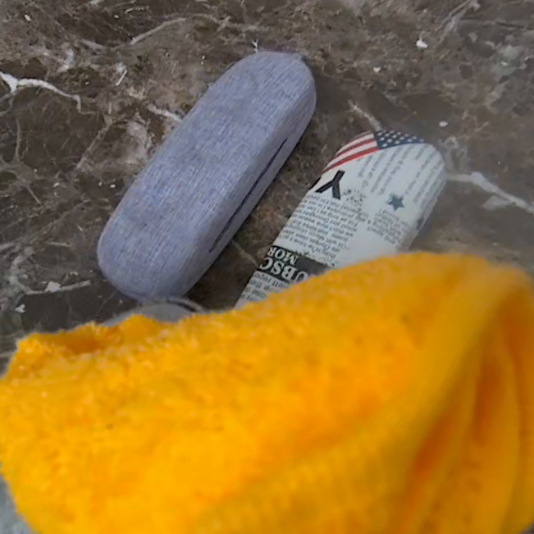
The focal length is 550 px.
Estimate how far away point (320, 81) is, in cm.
34.6
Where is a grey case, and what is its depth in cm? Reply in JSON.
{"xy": [203, 180], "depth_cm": 29.2}
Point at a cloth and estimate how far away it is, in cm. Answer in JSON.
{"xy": [274, 471], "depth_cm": 6.9}
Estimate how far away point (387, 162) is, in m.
0.280
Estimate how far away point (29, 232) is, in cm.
35.1
